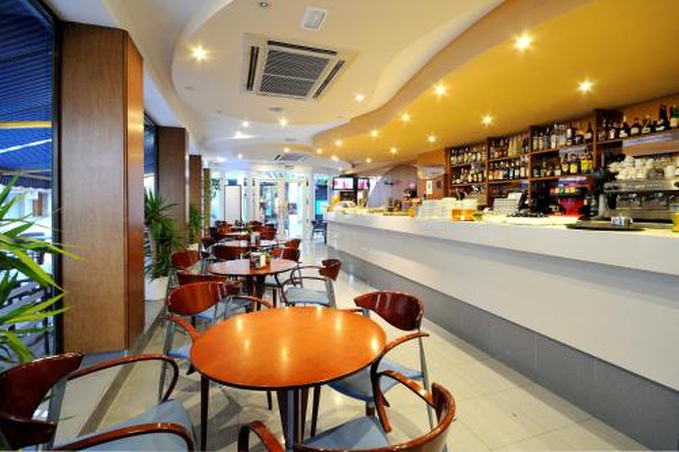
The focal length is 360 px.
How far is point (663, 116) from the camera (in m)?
4.162
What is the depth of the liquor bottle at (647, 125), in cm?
429.7
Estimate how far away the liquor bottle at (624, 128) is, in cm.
453.1
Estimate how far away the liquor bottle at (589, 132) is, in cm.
492.6
